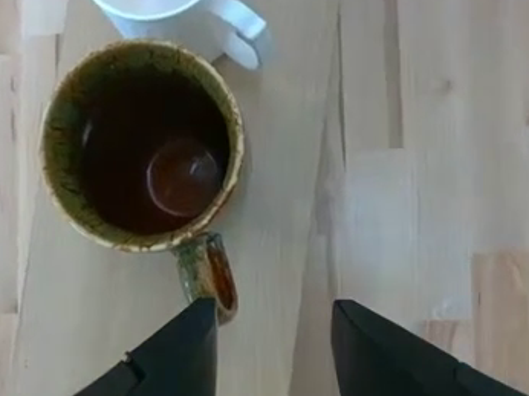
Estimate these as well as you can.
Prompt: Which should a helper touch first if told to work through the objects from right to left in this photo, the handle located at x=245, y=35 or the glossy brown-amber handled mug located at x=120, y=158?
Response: the handle

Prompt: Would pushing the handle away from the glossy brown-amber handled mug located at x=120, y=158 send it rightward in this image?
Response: yes

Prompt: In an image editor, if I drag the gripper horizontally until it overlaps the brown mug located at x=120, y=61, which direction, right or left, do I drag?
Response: left

